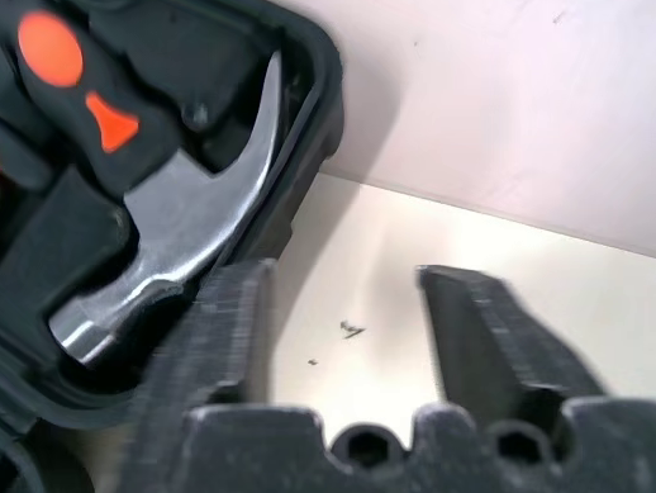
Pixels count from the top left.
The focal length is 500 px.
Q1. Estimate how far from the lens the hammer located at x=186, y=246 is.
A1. Maybe 0.147 metres.

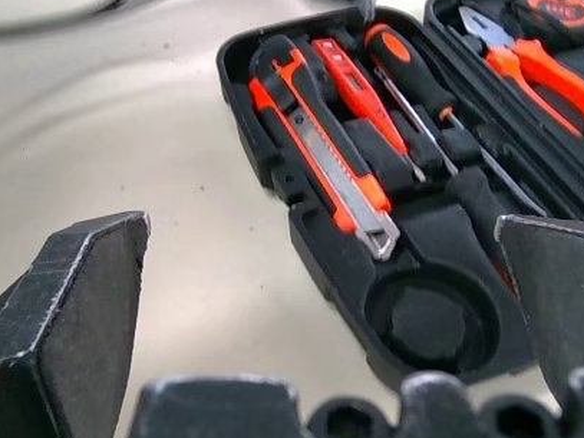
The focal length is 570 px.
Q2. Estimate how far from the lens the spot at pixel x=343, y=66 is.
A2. Maybe 0.343 metres.

